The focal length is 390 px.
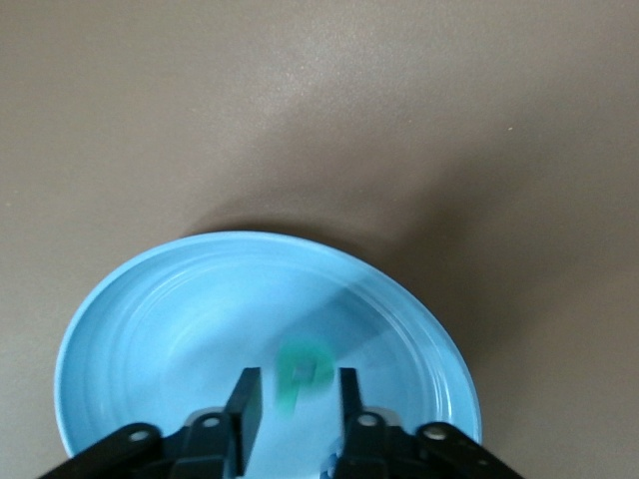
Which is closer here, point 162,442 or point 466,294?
point 162,442

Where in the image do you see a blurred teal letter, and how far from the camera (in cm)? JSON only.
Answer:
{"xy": [303, 372], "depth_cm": 18.4}

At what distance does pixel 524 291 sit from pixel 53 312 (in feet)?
0.762

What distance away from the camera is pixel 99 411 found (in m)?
0.192

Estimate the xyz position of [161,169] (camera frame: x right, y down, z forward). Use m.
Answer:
(-0.072, -0.034, 0.173)

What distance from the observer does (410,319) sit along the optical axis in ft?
0.523

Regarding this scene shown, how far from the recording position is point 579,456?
0.194m

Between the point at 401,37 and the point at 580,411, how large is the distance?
0.630 feet

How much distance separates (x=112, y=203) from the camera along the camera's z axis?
179mm

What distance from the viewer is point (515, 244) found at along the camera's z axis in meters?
0.168

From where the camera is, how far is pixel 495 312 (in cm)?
17.8

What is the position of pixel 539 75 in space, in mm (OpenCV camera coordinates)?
(85, -66, 150)

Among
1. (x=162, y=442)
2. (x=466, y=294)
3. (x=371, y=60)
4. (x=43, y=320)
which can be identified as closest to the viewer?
(x=162, y=442)

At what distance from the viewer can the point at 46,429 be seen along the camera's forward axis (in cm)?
21.9

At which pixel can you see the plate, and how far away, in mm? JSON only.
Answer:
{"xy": [151, 319], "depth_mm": 179}

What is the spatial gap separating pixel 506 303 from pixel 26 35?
239 mm

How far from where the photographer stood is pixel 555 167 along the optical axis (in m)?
0.159

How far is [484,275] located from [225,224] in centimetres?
12.0

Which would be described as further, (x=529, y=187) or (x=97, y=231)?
(x=97, y=231)
